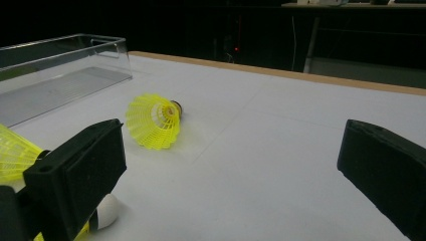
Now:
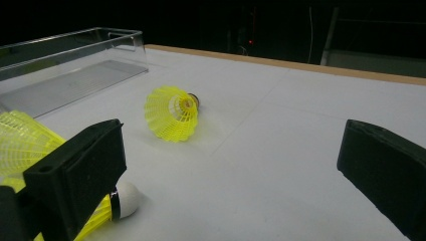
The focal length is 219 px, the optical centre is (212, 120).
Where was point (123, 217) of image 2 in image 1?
[101, 228]
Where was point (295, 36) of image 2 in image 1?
[279, 44]
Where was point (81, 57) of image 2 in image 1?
[62, 64]
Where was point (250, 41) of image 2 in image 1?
[236, 48]
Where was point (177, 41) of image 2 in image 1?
[163, 48]
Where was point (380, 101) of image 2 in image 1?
[356, 108]
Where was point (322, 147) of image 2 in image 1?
[301, 152]
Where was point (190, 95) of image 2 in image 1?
[173, 103]
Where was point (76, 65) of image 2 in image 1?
[56, 72]
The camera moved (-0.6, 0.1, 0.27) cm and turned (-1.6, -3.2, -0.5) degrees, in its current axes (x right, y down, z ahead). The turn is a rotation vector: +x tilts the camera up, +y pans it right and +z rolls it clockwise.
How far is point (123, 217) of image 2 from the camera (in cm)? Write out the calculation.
Same point in image 1: (101, 228)
Lens distortion: small
Corrected for the turn = (101, 228) rotated by (1.6, 3.2, 0.5) degrees = (116, 217)
Disparity in x = 116 - 123 = -7 px, too small to triangulate
Estimated depth: about 16.5 cm
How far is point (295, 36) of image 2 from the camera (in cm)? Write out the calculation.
Same point in image 1: (279, 44)
Lens distortion: small
Corrected for the turn = (279, 44) rotated by (1.6, 3.2, 0.5) degrees = (294, 36)
Disparity in x = 294 - 295 = -1 px, too small to triangulate
Estimated depth: about 151.6 cm
